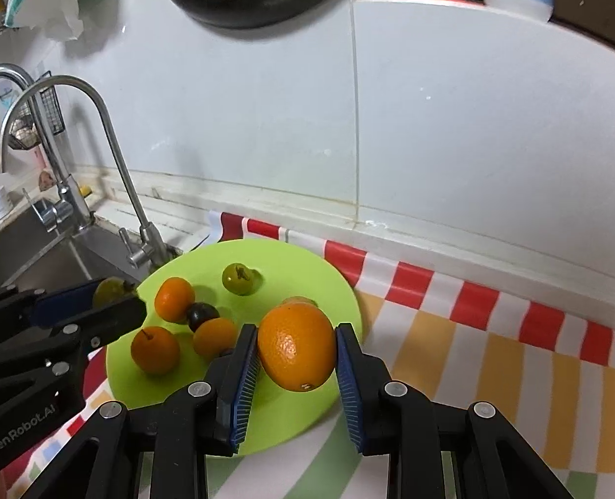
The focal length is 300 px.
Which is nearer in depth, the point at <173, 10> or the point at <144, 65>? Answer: The point at <173, 10>
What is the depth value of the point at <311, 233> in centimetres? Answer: 30.8 centimeters
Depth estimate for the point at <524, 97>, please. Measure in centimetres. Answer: 15.2 centimeters
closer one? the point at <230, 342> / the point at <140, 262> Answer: The point at <230, 342>
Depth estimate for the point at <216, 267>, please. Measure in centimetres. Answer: 29.9 centimeters
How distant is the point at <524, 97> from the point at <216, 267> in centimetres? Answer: 31.3 centimeters
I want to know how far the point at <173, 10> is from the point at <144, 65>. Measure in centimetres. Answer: 9.4 centimeters
